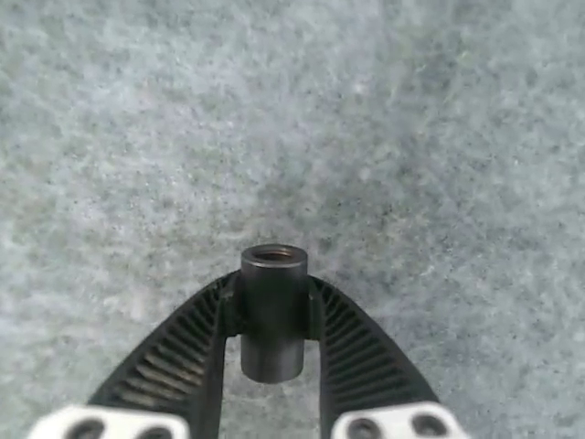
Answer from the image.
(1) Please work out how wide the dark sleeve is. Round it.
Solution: Around 2 centimeters
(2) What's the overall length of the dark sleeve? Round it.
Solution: Around 4 centimeters
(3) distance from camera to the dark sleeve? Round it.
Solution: Around 11 centimeters
